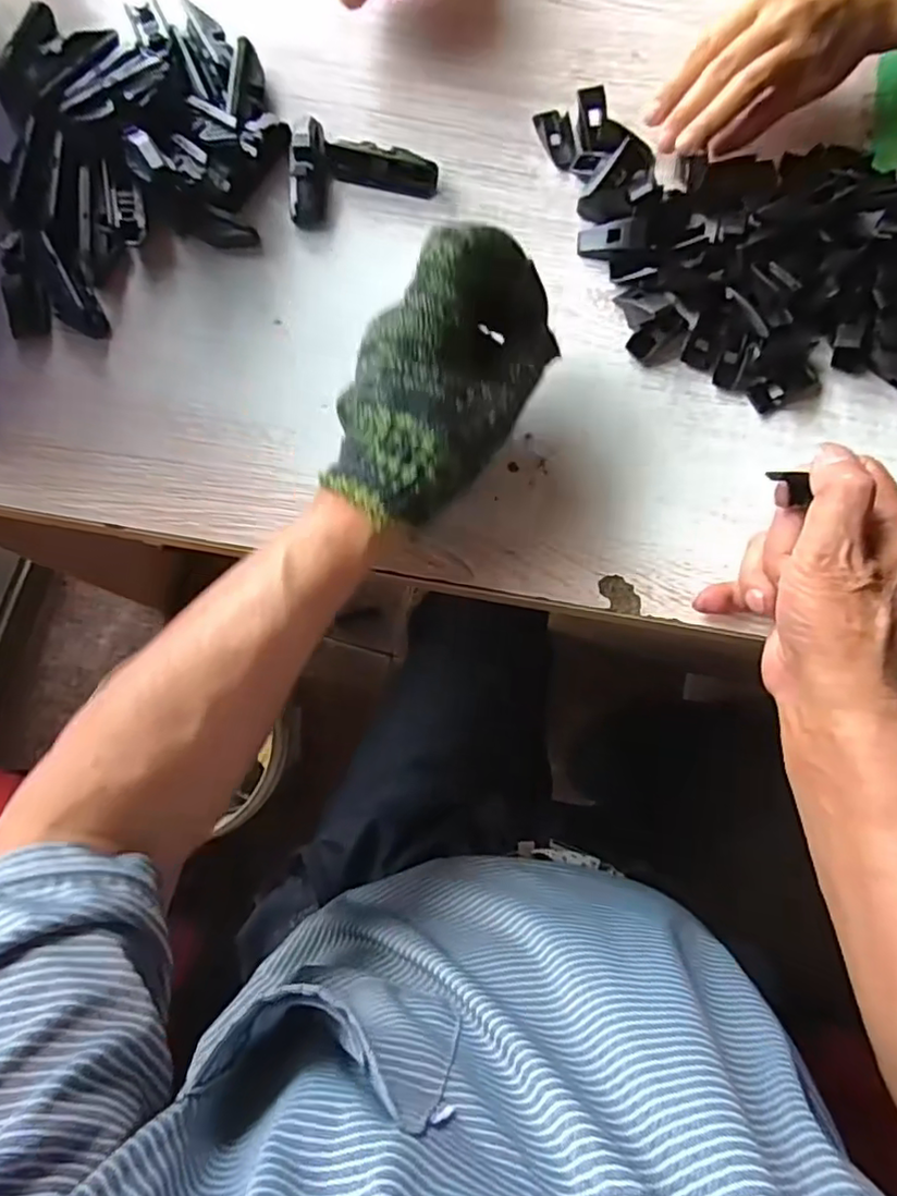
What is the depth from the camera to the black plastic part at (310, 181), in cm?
41.8
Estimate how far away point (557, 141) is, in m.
0.425
